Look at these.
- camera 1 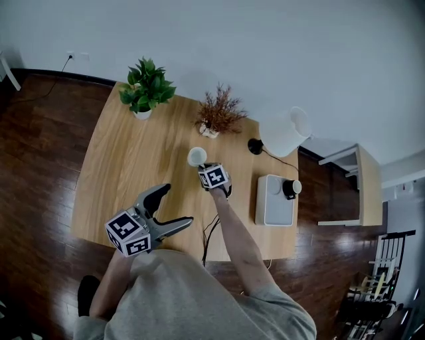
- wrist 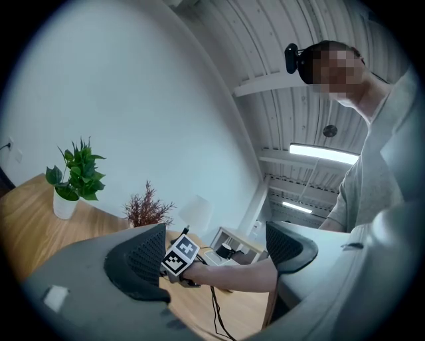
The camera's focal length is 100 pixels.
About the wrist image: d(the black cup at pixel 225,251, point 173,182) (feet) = 3.0
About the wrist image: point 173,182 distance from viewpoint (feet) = 3.8
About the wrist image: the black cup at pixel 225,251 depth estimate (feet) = 1.8
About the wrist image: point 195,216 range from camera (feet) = 1.8
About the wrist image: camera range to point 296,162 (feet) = 6.2
